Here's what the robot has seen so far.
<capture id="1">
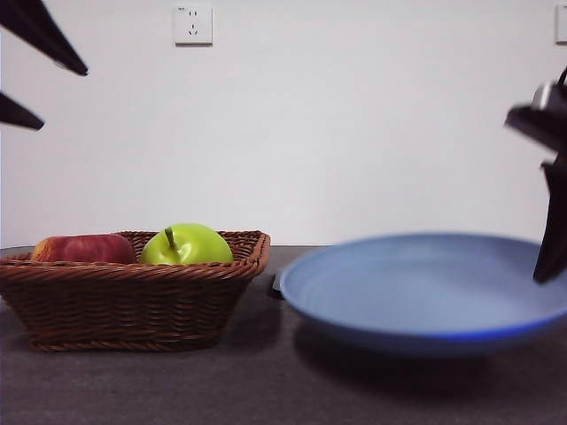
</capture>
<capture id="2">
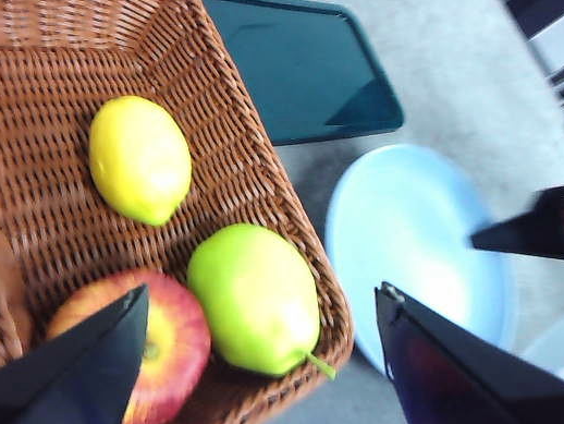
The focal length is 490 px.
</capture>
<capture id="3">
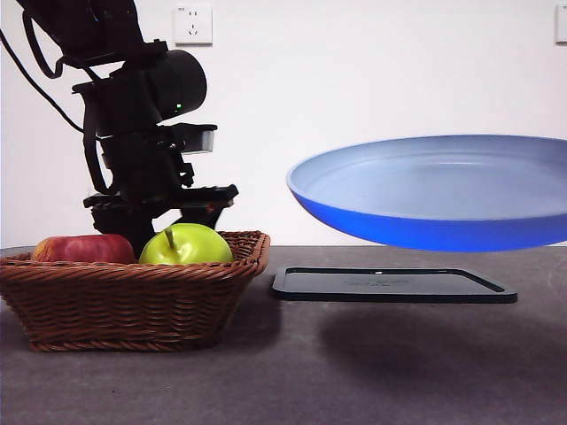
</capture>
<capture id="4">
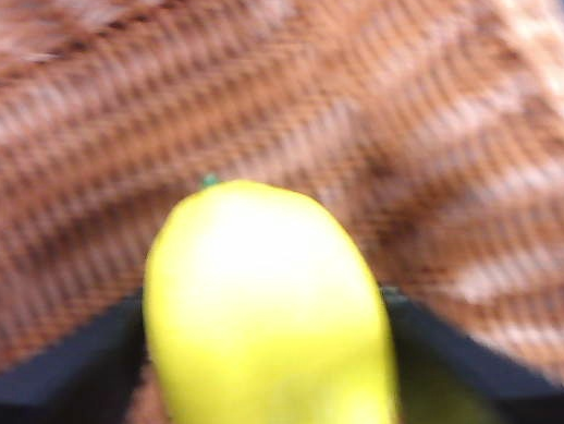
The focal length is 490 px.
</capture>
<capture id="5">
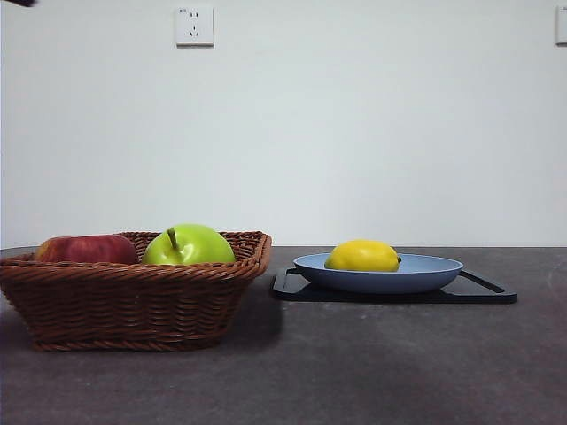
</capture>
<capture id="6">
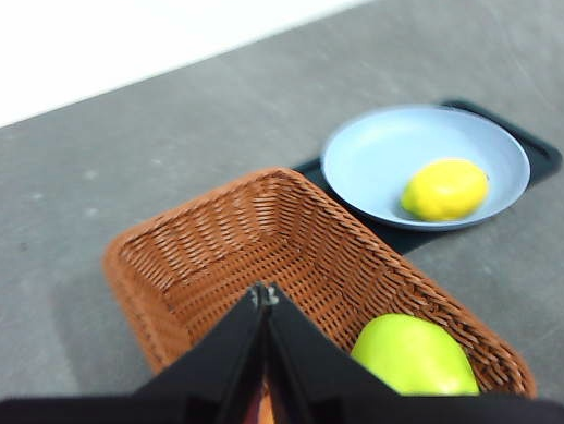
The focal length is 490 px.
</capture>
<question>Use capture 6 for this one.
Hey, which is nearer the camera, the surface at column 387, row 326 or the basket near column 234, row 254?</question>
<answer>The surface at column 387, row 326.</answer>
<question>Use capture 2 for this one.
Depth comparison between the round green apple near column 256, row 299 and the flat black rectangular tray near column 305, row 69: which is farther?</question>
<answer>The flat black rectangular tray.</answer>
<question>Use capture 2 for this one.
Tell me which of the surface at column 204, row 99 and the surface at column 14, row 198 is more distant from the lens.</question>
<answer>The surface at column 204, row 99.</answer>
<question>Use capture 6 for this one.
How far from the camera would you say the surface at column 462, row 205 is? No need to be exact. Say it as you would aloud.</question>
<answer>Four hundred fifty millimetres.</answer>
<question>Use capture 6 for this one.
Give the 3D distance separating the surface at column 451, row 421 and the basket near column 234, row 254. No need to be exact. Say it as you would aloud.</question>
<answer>Four hundred nineteen millimetres.</answer>
